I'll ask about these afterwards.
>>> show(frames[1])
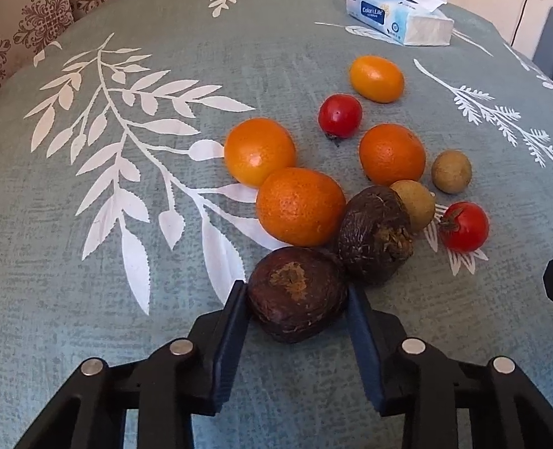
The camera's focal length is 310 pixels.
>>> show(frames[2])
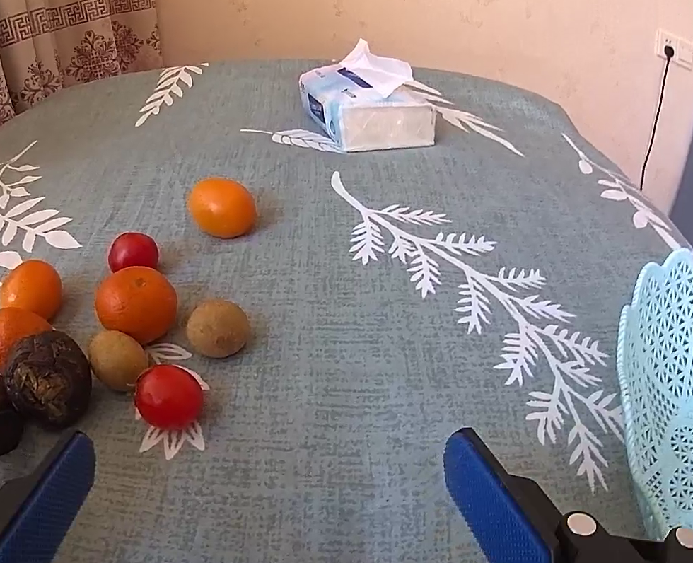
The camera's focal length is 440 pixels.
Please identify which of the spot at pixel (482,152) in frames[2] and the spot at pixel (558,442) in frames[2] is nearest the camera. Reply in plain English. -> Should be the spot at pixel (558,442) in frames[2].
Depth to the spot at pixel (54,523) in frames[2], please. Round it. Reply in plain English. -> Around 7 cm.
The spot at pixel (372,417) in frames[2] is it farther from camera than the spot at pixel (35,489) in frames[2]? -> yes
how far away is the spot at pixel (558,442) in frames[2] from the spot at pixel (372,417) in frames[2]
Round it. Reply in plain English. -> ~9 cm
